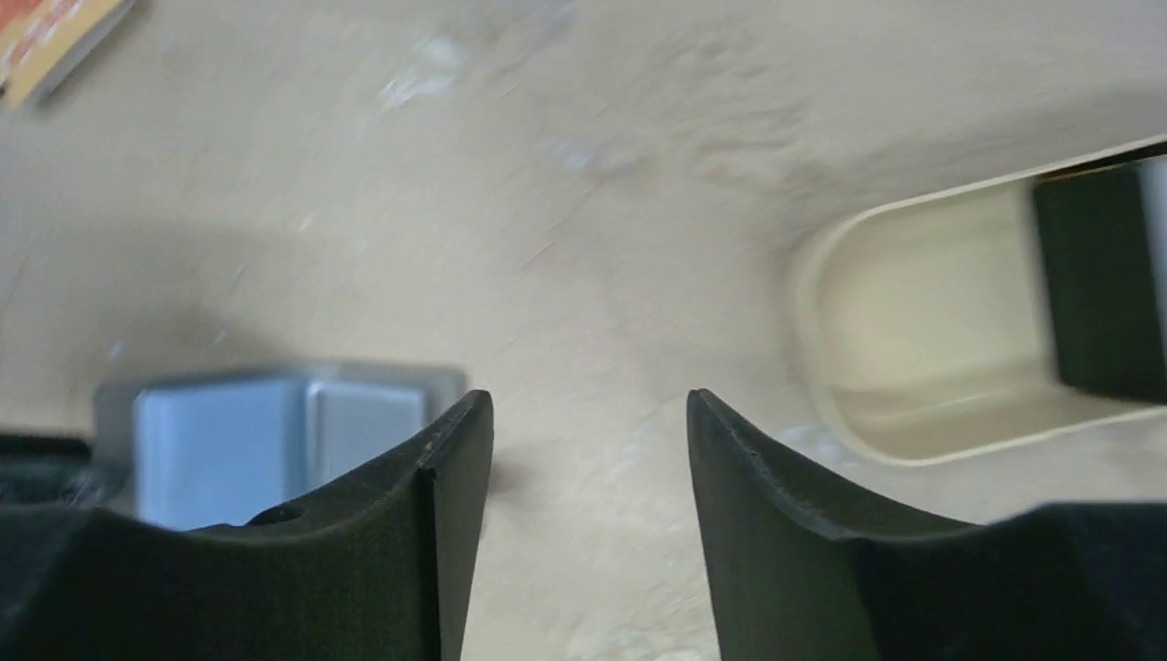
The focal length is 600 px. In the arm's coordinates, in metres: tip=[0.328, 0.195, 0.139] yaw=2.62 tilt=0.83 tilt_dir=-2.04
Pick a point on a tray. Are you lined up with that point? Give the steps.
Tray: pixel (881, 310)
Spot straight below the gripper: (607, 354)
Error right in the picture ≈ 0.122 m
Error up in the picture ≈ 0.021 m
Picture right, in the arm's axes = (cos(yaw), sin(yaw)) = (cos(2.62), sin(2.62)) = (-0.867, 0.498)
Picture up, in the arm's axes = (-sin(yaw), cos(yaw)) = (-0.498, -0.867)
Move = error right · picture right + error up · picture up = 0.122 · (-0.867, 0.498) + 0.021 · (-0.498, -0.867) = (-0.116, 0.043) m
Goal = tip + move = (0.328, 0.195) + (-0.116, 0.043) = (0.212, 0.238) m
Distance to move = √((-0.116)² + 0.043²) = 0.124 m
Lined up (within 0.02 m)? 0.124 ≥ 0.02, so no
